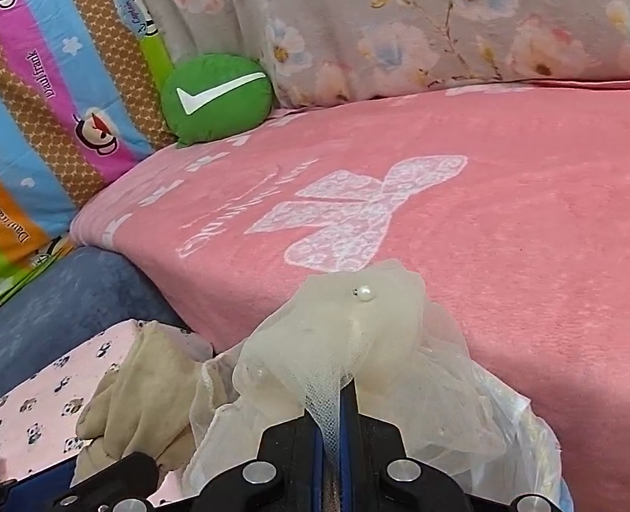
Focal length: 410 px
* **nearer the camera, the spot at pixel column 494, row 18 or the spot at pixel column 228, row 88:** the spot at pixel column 494, row 18
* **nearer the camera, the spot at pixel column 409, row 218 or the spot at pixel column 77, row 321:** the spot at pixel column 409, row 218
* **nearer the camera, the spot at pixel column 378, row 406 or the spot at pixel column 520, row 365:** the spot at pixel column 378, row 406
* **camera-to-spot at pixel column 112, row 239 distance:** 83 centimetres
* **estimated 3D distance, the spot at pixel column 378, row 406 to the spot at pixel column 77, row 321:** 80 centimetres
